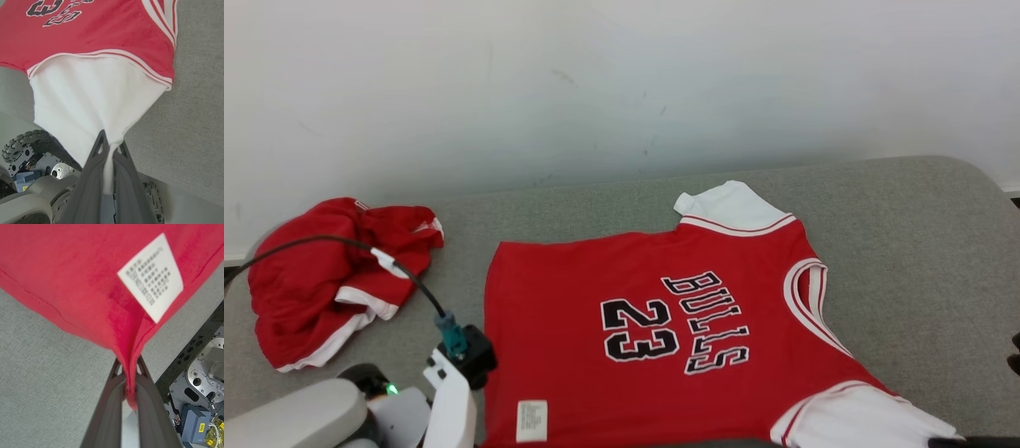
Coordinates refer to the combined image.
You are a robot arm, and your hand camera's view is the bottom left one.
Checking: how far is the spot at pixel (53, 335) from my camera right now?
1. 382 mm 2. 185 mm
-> 2
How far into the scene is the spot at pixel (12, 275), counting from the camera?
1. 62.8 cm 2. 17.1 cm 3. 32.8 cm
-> 2
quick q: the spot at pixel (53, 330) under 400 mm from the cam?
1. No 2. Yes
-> 2
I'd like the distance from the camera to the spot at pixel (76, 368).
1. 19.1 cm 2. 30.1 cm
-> 1
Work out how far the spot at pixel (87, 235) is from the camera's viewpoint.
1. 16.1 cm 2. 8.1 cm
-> 1
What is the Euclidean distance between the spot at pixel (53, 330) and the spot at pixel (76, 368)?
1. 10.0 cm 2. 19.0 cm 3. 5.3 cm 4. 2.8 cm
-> 3
